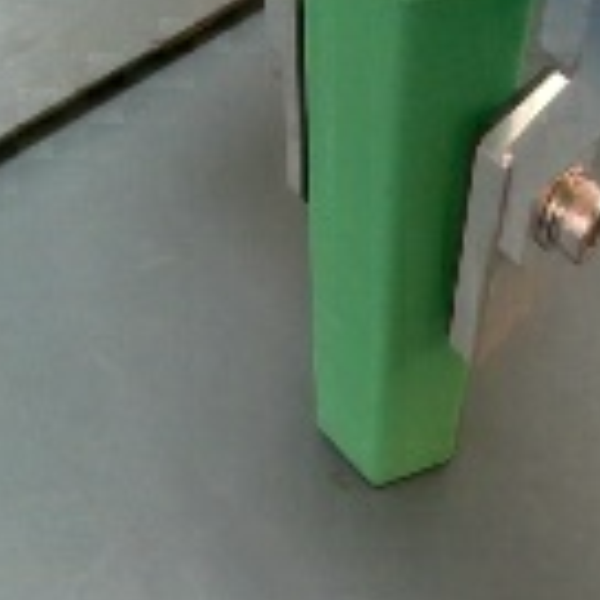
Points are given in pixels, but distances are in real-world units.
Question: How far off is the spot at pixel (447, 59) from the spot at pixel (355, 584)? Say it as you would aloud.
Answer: nine centimetres

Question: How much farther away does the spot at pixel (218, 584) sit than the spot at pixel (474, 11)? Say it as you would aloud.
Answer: five centimetres

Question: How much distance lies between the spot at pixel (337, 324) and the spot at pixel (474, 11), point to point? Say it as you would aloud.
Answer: six centimetres

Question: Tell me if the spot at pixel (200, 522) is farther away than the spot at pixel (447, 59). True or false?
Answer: true

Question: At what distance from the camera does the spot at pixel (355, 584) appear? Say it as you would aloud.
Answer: sixteen centimetres

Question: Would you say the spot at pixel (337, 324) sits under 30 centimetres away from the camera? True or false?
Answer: true

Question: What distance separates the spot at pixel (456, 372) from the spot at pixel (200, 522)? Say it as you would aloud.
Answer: seven centimetres

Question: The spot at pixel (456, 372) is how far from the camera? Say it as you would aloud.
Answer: sixteen centimetres

